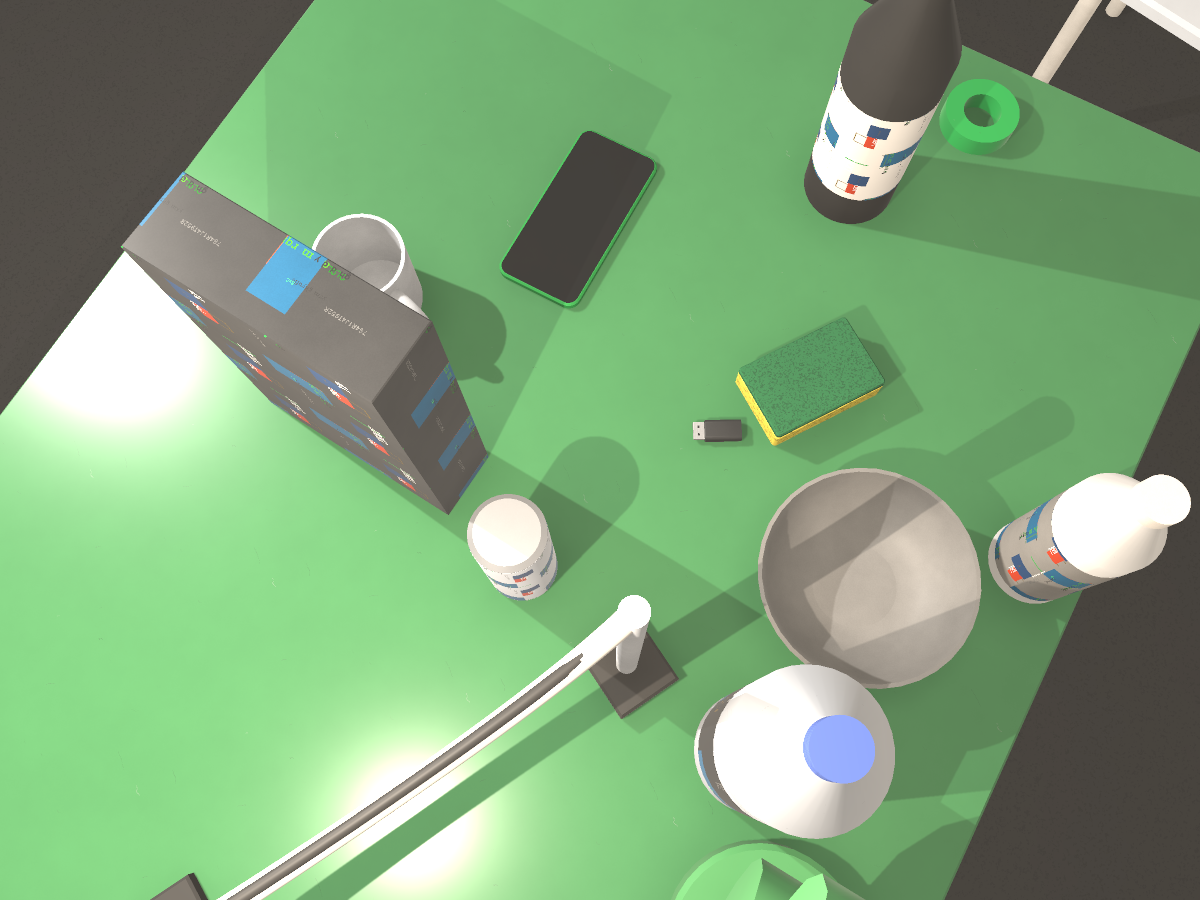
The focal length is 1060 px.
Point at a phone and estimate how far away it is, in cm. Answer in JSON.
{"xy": [578, 219], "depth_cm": 89.0}
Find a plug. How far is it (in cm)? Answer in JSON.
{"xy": [718, 430], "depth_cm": 83.7}
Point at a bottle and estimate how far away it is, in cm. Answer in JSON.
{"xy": [798, 751], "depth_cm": 50.1}
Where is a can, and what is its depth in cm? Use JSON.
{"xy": [513, 546], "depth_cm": 68.6}
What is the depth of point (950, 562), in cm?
78.6
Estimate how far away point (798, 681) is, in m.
0.547
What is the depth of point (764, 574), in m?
0.774
